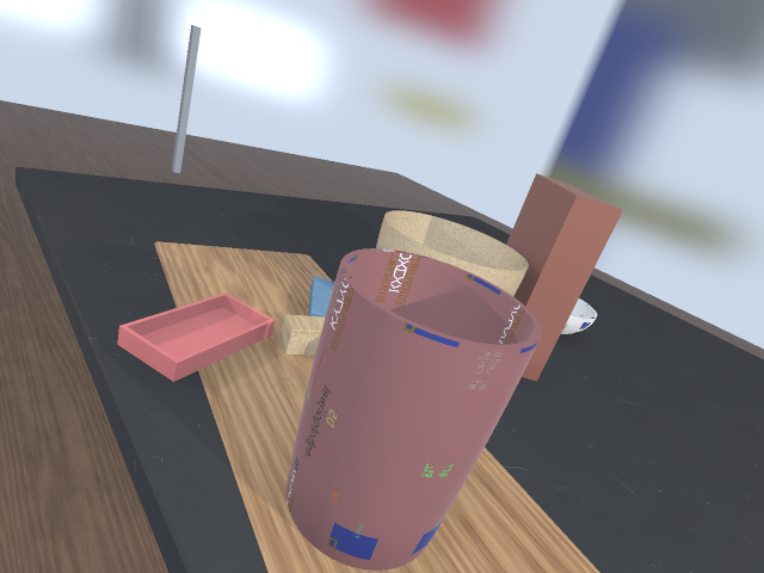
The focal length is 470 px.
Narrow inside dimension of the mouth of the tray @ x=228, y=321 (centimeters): 6.0cm
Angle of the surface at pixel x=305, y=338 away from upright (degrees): 0°
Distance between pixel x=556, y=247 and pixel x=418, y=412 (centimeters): 34.9cm
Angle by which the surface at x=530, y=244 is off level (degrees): 90°
